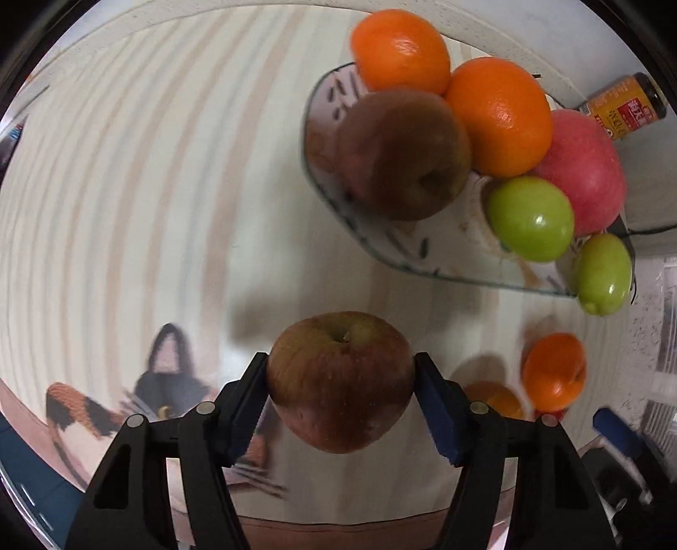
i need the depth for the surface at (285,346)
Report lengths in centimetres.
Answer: 10.3 cm
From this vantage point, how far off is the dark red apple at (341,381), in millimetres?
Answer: 88 mm
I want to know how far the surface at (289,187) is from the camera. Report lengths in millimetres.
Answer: 144 mm
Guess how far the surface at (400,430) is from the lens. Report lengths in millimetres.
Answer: 151 mm
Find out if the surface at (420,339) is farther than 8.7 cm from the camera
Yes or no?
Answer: yes
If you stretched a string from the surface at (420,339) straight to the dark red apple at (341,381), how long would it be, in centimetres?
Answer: 8.1 cm
